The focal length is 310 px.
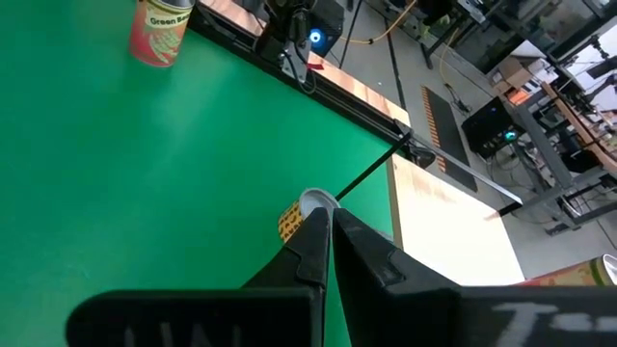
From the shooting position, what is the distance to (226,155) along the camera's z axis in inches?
17.14

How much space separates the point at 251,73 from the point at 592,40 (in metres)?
4.77

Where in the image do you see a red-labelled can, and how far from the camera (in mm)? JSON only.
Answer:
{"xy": [158, 28], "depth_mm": 423}

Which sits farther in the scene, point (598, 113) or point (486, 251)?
point (598, 113)

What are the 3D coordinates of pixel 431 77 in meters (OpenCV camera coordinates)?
(1.596, -1.191, 3.926)

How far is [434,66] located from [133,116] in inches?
177.53

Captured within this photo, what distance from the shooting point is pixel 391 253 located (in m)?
0.07

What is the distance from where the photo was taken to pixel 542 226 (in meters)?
3.05

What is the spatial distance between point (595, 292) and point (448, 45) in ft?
17.54

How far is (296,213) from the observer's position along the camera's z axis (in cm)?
37.8

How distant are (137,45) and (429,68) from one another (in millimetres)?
4290

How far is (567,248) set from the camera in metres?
3.03

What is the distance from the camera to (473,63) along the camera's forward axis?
4.66 m

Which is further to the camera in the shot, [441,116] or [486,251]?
[441,116]

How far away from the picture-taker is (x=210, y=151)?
1.396 ft

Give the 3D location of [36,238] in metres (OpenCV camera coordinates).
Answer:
(-0.233, 0.058, 0.269)

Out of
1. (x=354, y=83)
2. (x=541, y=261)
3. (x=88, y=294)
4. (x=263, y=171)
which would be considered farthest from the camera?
(x=541, y=261)

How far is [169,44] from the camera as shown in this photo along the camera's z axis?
44.7 cm
